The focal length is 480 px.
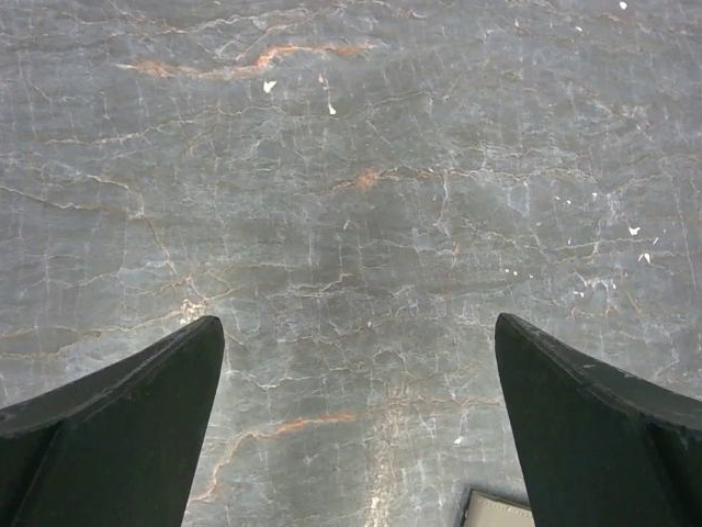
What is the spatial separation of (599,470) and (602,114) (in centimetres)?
39.1

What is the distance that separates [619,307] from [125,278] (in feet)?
1.216

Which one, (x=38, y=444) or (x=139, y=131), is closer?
(x=38, y=444)

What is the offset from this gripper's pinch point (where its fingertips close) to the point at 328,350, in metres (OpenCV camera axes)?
(-0.017, 0.041, 0.179)

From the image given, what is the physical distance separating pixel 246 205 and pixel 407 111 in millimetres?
141

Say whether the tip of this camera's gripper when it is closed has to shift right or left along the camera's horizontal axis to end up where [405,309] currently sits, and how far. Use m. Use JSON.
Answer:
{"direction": "right", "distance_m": 0.037}

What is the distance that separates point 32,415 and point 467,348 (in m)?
0.307

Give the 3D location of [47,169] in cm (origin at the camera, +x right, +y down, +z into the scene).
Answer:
(-19.4, -6.0, 30.6)

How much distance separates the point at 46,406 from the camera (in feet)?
0.265

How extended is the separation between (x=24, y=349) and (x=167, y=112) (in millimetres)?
175

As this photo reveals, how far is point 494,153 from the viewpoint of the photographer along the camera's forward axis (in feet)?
1.214

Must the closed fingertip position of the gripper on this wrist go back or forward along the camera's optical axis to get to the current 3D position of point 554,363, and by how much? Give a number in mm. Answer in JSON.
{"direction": "back", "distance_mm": 48}

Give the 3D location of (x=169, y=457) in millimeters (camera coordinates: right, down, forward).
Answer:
(-41, 44, 108)

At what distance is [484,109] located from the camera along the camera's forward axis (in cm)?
37.2

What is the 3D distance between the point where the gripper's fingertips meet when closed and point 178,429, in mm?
60

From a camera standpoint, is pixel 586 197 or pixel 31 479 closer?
pixel 31 479

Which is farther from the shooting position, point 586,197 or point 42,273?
point 586,197

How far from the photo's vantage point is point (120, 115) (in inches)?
12.51

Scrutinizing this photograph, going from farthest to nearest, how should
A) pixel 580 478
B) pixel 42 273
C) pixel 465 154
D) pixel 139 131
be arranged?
pixel 465 154 > pixel 139 131 > pixel 42 273 > pixel 580 478

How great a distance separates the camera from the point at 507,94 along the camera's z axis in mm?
378

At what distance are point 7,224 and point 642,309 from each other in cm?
46.5

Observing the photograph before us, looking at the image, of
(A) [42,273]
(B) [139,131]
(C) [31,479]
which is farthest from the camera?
(B) [139,131]

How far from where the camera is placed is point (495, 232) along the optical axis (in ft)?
1.190

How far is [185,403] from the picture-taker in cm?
11.8

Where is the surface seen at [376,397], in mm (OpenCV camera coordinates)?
(18, 94, 331)

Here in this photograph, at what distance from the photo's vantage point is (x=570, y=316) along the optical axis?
14.49 inches

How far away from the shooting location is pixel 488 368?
35.0 centimetres
